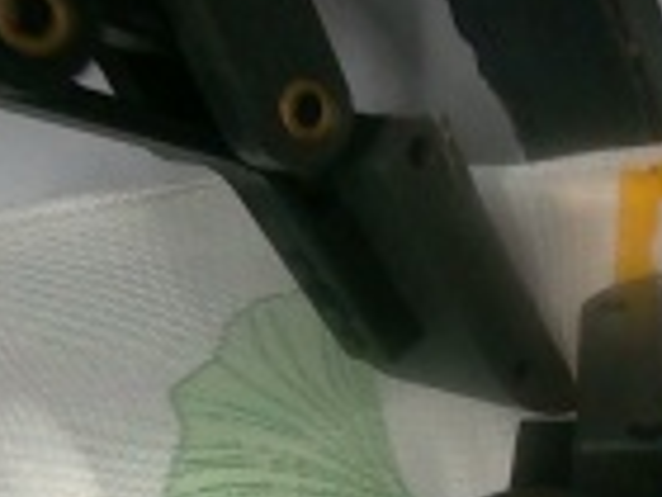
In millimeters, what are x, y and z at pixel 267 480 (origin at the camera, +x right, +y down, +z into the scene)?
(-8, 32, 146)

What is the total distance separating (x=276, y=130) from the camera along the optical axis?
9.8 centimetres

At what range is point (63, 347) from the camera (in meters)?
0.15

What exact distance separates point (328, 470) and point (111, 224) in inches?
1.75

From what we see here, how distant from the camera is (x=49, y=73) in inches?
3.72

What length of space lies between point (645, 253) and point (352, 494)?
0.204 feet

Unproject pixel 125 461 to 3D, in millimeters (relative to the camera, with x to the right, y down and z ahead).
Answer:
(-27, 29, 151)

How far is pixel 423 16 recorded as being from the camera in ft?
0.57

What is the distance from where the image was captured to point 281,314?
0.15 m

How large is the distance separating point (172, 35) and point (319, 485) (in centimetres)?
6.9

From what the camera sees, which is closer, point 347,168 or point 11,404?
point 347,168

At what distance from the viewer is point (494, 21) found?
14.2cm

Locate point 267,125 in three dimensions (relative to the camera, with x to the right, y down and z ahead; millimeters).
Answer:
(-5, -11, 98)

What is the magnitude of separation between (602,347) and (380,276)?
3.1cm

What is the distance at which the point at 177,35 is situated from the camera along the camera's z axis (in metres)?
0.10

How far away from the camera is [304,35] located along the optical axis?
99 mm

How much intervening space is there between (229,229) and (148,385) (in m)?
0.02

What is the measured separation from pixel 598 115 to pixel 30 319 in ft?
0.27

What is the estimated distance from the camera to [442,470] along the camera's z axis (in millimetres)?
138
